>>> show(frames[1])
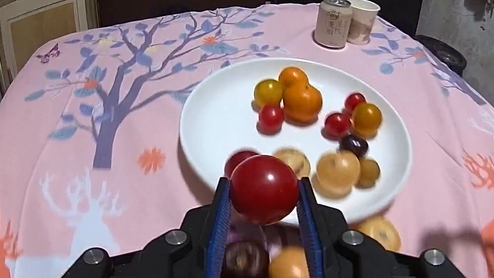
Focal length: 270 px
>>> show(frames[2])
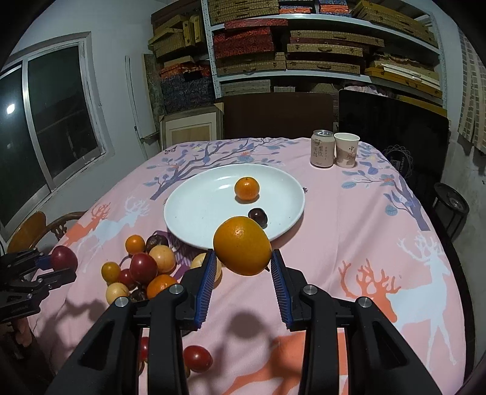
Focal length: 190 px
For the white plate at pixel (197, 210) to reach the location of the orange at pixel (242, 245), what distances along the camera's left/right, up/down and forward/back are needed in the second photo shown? 9.1 cm to the right; 1.7 cm down; 25.0 cm back.
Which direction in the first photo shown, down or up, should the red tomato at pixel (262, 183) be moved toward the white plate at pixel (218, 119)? Up.
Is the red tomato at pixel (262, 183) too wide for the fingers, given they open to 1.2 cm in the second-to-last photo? Yes.
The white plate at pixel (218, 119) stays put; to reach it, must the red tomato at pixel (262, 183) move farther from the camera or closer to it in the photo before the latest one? Farther.
